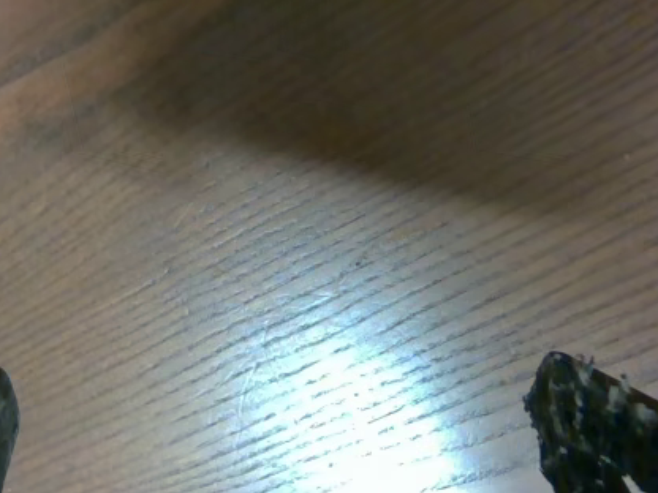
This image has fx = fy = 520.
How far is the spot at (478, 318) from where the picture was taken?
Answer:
Roughly 0.160 m from the viewpoint.
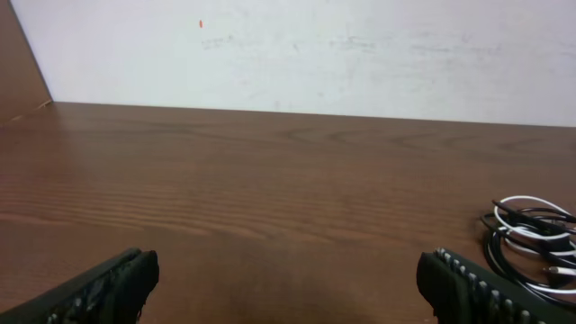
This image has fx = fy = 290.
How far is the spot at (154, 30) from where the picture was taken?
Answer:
Roughly 0.552 m from the viewpoint.
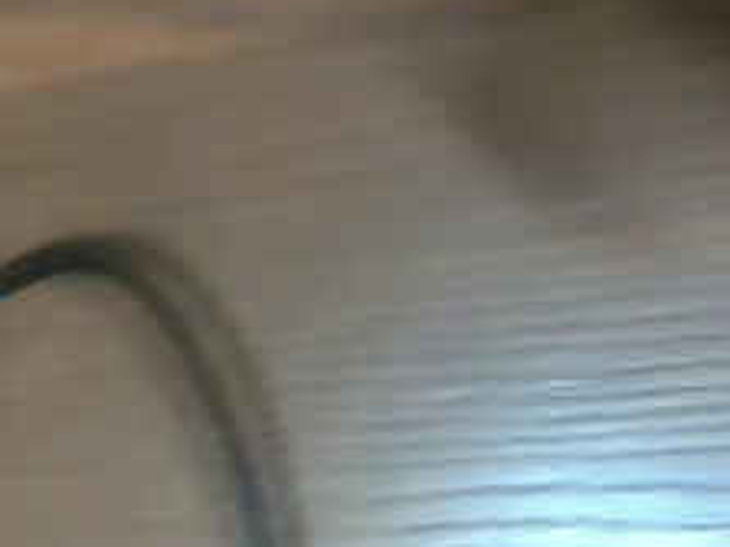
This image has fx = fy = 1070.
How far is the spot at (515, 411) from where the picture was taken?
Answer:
Roughly 0.176 m from the viewpoint.
